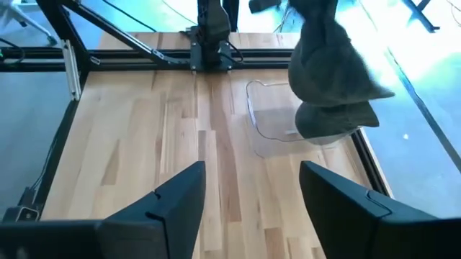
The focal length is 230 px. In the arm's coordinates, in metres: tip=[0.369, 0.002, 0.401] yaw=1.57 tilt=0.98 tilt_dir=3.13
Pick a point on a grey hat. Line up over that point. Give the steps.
Grey hat: at (328, 72)
Spot straight below the gripper: below the image
Error right in the image: about 0.141 m
Error up in the image: about 0.243 m
Image right, in the arm's axes = (cos(yaw), sin(yaw)) = (cos(1.57), sin(1.57)) = (0.001, 1.000)
Image up, in the arm's axes = (-sin(yaw), cos(yaw)) = (-1.000, 0.001)
Move = error right * image right + error up * image up = 0.141 * (0.001, 1.000) + 0.243 * (-1.000, 0.001) = (-0.243, 0.141) m
New position = tip + move = (0.369, 0.002) + (-0.243, 0.141) = (0.126, 0.143) m
Length of the move = sqrt((-0.243)^2 + 0.141^2) = 0.281 m
Lined up before moving (within 0.02 m)? 0.281 >= 0.02, so no
